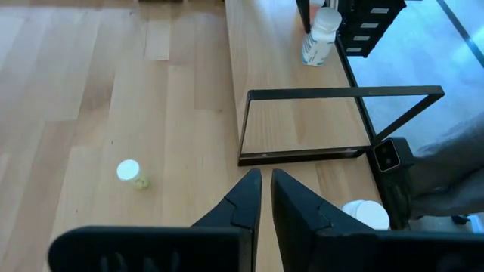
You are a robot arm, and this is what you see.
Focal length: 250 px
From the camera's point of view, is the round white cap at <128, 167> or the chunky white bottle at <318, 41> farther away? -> chunky white bottle
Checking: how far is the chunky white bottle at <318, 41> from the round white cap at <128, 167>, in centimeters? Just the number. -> 33.3
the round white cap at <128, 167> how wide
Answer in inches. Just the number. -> 1.1
